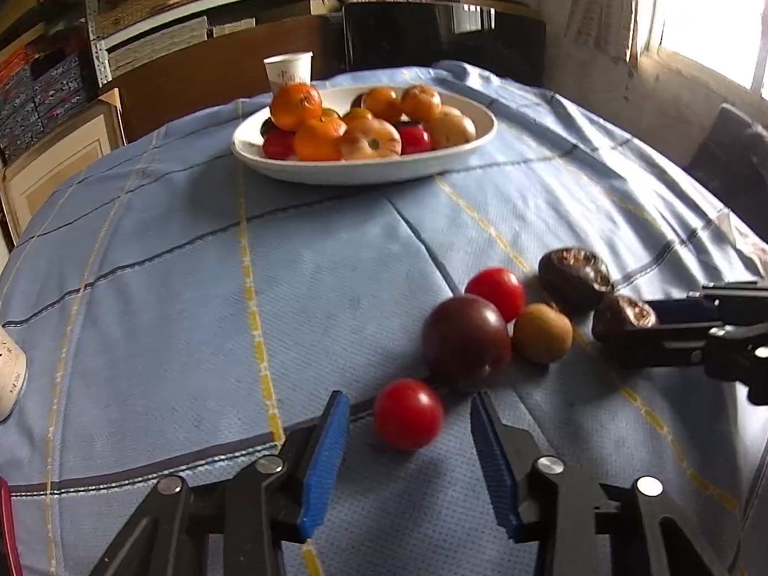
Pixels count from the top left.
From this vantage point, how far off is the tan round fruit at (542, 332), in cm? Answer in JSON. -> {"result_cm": 14.5}
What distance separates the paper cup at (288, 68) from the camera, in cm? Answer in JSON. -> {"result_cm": 36.6}
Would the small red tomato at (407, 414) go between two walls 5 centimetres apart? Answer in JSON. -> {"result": true}
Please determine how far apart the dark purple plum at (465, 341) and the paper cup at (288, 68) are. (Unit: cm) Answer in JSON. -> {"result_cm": 46.7}
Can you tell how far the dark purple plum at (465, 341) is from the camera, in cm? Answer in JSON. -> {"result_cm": 12.7}
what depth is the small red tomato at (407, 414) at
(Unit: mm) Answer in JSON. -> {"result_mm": 117}
